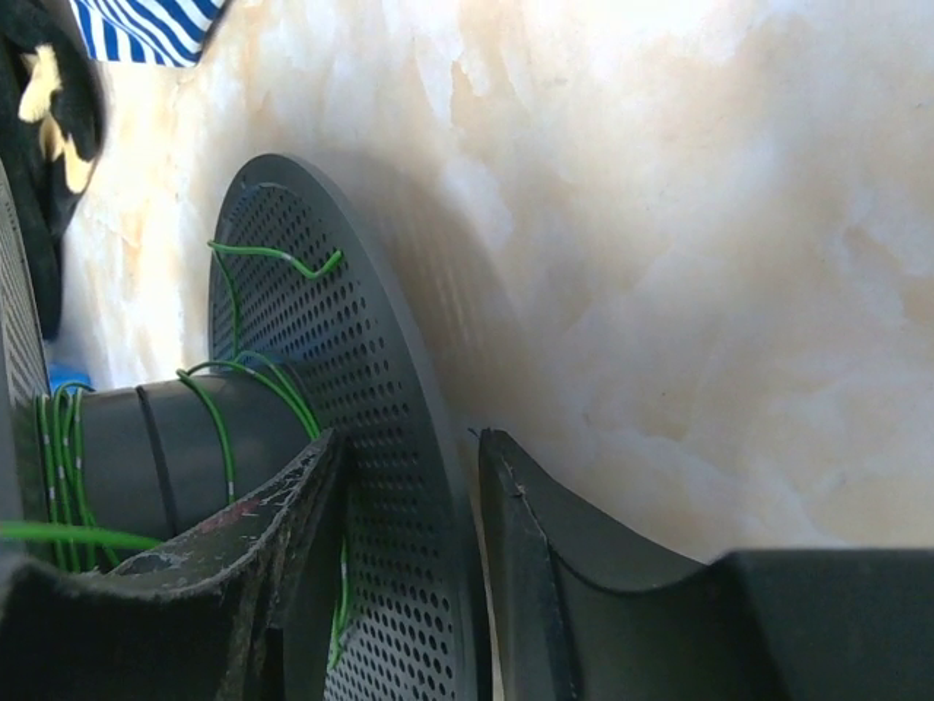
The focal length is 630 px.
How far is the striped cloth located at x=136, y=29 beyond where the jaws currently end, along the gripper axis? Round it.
15 cm
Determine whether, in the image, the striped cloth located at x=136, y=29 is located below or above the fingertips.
above
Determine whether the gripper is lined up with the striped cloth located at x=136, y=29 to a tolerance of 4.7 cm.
no
